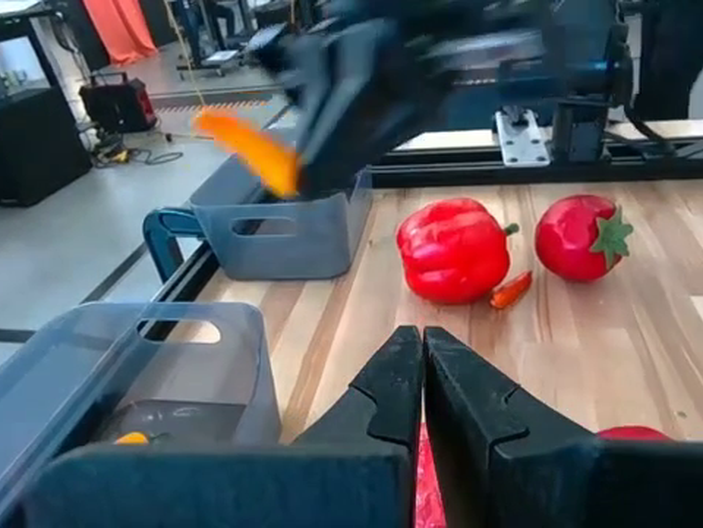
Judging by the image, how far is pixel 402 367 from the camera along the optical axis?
0.080 metres

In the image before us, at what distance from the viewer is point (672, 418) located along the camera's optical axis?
26.1 cm

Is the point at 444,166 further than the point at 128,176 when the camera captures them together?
No

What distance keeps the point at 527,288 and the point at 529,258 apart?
0.043 metres

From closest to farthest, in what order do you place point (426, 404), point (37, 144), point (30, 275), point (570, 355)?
1. point (426, 404)
2. point (570, 355)
3. point (30, 275)
4. point (37, 144)

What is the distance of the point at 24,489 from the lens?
275 mm

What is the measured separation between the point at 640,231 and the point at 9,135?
3546 millimetres

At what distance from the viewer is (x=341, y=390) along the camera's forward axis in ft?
1.053

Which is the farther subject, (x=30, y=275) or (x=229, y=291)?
(x=30, y=275)

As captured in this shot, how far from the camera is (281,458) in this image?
3.5 cm

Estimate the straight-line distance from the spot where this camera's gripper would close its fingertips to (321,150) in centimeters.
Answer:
12.5

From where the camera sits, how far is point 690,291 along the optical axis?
346 millimetres

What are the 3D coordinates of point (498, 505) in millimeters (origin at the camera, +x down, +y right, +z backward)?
(30, 18, -56)

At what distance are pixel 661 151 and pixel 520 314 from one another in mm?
299

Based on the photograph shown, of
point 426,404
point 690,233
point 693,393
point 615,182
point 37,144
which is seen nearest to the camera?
point 426,404

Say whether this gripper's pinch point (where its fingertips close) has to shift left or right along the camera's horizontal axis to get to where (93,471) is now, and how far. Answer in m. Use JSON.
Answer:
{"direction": "left", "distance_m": 0.036}

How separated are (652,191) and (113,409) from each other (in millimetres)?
529

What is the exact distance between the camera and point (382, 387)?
0.073 m

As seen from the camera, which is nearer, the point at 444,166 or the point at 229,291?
the point at 229,291

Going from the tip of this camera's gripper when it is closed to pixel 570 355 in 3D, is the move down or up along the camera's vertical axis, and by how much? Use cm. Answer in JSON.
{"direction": "down", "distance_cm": 4.2}

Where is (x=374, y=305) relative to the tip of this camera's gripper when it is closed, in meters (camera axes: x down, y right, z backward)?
(0.014, 0.002, -0.281)

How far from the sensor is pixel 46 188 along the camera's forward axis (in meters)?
3.199

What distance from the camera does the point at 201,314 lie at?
0.944 ft

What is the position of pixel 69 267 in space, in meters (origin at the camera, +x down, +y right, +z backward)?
(0.018, -1.346, -2.346)

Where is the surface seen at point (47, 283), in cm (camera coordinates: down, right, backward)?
(9.1, -138.5, -224.0)

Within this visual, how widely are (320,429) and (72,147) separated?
392.4 cm

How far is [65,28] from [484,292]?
15.985 ft
